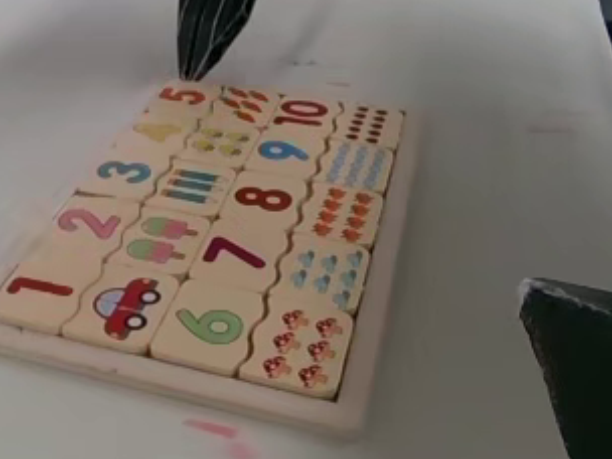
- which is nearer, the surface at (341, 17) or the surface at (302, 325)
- The surface at (302, 325)
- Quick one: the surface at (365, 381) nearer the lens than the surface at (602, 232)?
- Yes
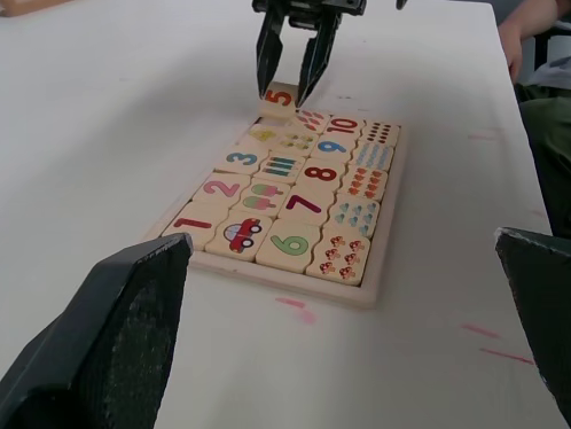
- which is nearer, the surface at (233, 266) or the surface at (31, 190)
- The surface at (233, 266)
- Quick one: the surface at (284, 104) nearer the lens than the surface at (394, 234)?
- No
